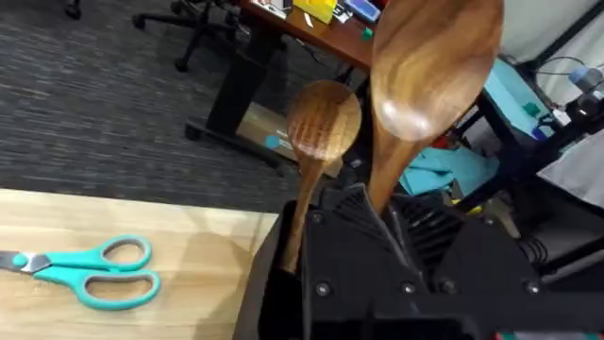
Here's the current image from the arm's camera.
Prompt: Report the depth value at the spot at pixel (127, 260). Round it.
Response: 36 centimetres

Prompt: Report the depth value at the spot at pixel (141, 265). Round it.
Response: 36 centimetres

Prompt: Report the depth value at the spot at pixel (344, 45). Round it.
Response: 160 centimetres

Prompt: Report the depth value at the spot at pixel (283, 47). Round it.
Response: 298 centimetres

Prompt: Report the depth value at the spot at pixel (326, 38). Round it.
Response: 154 centimetres

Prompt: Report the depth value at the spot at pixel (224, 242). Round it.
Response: 43 centimetres

